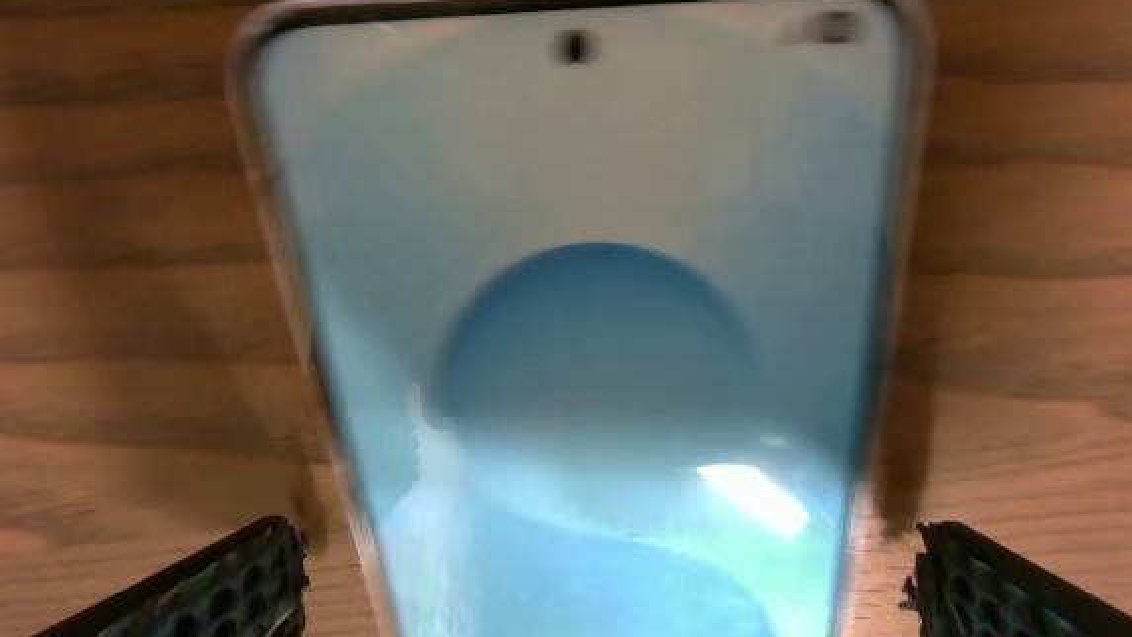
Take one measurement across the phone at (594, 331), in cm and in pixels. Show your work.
True span ≈ 7.8 cm
Edge pixels: (297, 331), (887, 331)
Span in pixels = 887 - 297 = 590 px
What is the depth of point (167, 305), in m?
0.083
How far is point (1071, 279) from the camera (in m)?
0.084
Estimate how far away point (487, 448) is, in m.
0.090
